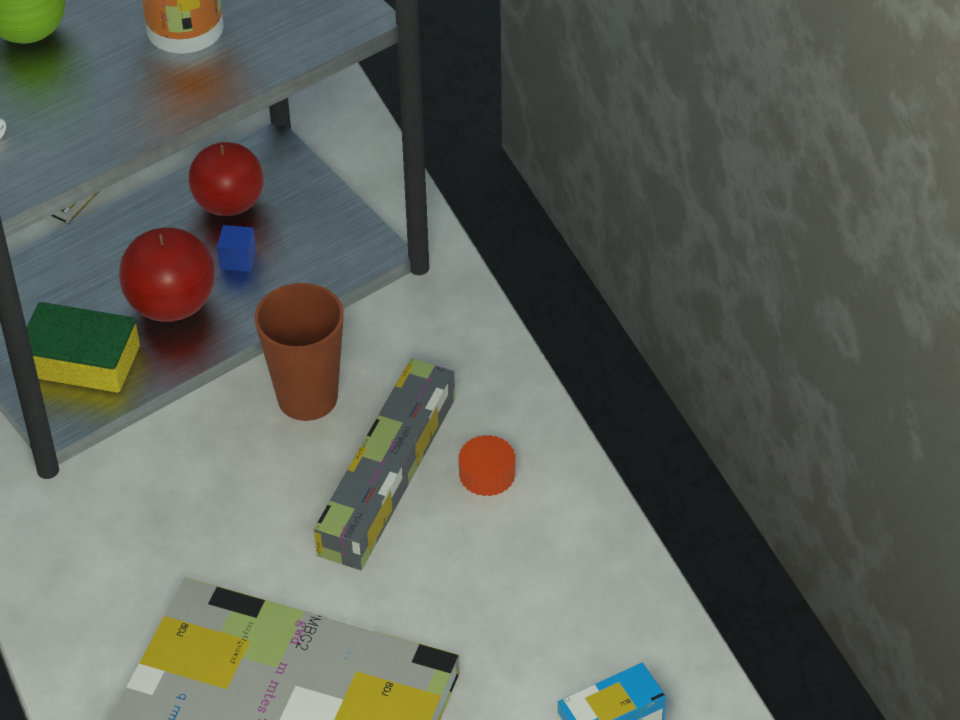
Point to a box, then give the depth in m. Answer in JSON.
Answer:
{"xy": [384, 464], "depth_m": 1.993}

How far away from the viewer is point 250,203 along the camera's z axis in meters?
2.193

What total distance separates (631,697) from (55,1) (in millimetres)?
715

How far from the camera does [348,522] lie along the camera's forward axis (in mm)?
1954

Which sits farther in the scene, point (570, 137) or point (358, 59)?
point (570, 137)

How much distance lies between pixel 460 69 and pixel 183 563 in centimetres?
144.1

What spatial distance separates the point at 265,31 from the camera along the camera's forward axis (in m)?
1.966

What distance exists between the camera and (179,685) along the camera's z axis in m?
1.867

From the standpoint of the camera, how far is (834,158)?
88.81 inches

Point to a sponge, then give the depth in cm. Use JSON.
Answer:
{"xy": [82, 346], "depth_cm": 206.4}

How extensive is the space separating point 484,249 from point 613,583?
1.155 metres

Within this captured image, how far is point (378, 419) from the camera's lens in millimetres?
2025

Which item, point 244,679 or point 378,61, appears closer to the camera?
point 244,679

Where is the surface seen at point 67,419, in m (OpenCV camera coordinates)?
(-0.352, 0.051, 2.059)

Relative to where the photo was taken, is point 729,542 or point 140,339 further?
point 729,542

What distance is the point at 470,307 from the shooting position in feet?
7.086

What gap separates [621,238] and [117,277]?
0.864 m

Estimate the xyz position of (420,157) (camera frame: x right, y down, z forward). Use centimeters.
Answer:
(-5.1, -17.4, 207.8)

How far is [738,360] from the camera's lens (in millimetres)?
2650
